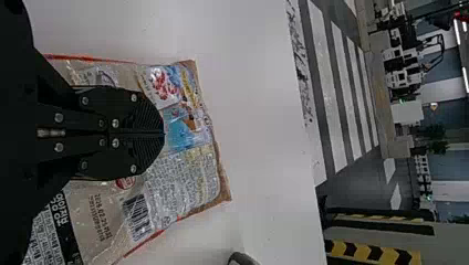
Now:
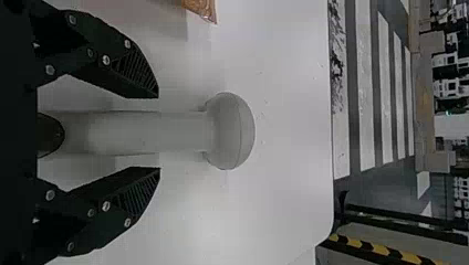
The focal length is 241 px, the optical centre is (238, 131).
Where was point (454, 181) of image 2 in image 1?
[414, 159]
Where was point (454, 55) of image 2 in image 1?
[399, 49]
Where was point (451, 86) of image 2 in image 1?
[401, 77]
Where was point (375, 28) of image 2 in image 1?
[330, 35]
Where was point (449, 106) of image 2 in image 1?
[402, 94]
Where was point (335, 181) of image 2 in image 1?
[317, 189]
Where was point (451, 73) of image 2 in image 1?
[399, 64]
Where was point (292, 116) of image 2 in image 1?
[289, 215]
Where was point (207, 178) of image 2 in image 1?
out of view
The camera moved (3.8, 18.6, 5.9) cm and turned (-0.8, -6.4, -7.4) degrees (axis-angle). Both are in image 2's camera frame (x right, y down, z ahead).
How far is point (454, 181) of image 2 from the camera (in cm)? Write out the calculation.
Same point in image 1: (414, 159)
Lens distortion: small
Without the rotation = (414, 159) rotated by (0.8, 6.4, 7.4) degrees = (453, 184)
Disparity in y = 184 - 181 = 3 px, too small to triangulate
Estimated depth ≈ 1109.7 cm
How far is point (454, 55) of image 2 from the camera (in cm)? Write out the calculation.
Same point in image 1: (399, 49)
Lens distortion: small
Without the rotation = (399, 49) rotated by (0.8, 6.4, 7.4) degrees = (453, 63)
Disparity in y = 63 - 55 = 8 px, too small to triangulate
Estimated depth ≈ 684.3 cm
